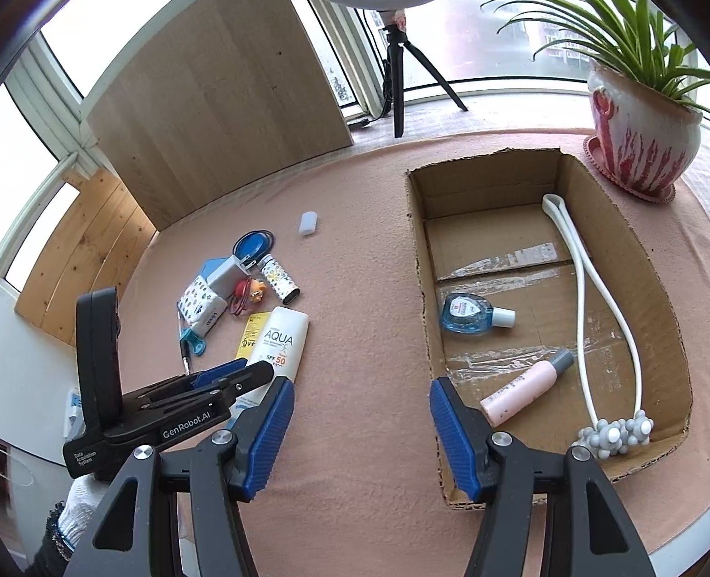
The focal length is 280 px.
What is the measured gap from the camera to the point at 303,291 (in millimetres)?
293

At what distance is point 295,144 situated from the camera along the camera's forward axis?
44.9cm

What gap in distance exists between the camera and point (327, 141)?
0.442 meters

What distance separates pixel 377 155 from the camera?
38.8cm

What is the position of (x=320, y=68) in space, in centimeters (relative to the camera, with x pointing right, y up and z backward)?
(-5.5, 34.7, -34.5)

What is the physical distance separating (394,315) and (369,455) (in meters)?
0.117

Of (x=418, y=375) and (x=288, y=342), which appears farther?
(x=288, y=342)

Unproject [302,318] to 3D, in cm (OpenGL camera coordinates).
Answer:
(-4.9, -2.7, -25.9)

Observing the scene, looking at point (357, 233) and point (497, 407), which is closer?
point (497, 407)

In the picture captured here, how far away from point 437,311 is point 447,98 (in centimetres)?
47.7

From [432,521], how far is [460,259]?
21.1cm

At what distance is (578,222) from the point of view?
7.94 inches

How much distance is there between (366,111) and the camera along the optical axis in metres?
0.491

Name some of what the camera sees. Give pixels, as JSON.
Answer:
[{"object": "cardboard box", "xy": [616, 246]}]

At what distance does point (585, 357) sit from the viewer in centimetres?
15.2

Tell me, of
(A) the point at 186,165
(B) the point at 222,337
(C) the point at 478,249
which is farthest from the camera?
(A) the point at 186,165

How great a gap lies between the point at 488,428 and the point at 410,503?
0.418 feet

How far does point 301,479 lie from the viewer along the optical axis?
0.187 meters
